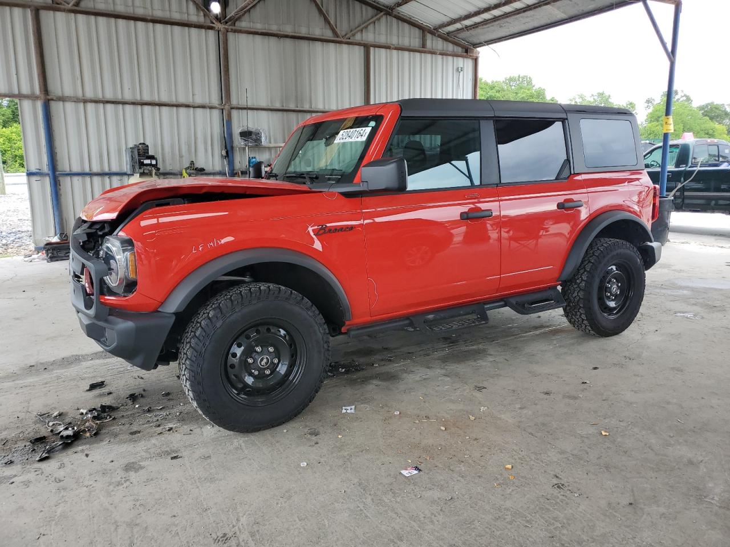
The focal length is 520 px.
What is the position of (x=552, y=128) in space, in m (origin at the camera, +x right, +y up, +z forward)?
(1.45, 1.12, 4.04)

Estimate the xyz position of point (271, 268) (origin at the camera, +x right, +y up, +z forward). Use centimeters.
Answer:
(-57, 3, 319)

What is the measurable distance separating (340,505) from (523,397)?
1569 millimetres

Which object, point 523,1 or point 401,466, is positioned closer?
point 401,466

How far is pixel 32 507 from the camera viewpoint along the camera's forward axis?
2301 mm

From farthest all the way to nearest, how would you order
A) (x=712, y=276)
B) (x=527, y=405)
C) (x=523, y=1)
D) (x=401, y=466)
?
(x=523, y=1) > (x=712, y=276) > (x=527, y=405) > (x=401, y=466)

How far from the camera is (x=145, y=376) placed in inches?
149

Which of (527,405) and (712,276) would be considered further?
(712,276)

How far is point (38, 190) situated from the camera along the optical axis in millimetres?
9570

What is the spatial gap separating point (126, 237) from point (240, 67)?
9586 mm

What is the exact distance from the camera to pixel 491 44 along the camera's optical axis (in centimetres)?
1327

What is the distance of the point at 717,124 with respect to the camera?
43.9m

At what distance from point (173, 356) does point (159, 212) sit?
0.89 metres

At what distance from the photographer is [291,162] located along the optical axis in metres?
3.92

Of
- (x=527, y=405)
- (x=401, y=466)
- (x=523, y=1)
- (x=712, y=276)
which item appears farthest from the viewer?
(x=523, y=1)

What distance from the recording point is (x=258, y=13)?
11172mm

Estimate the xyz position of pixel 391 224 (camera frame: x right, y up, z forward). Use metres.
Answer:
(0.16, 0.30, 3.19)

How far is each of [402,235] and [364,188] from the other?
1.34 ft

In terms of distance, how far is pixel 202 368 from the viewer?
269cm

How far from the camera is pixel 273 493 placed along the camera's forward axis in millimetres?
2402

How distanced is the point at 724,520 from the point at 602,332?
233cm

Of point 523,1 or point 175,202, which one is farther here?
point 523,1

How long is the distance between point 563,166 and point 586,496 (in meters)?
2.56
